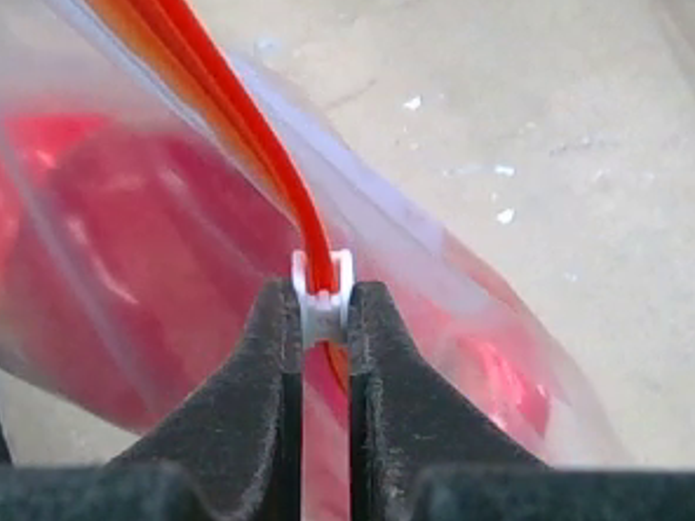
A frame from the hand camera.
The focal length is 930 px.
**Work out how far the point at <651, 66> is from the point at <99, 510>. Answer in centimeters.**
40.6 centimeters

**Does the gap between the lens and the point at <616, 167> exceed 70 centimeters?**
nope

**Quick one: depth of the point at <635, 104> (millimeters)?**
396 millimeters

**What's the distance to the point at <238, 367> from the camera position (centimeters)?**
10.5 centimeters

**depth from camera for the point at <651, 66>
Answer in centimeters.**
40.2 centimeters

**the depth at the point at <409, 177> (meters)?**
0.404 meters

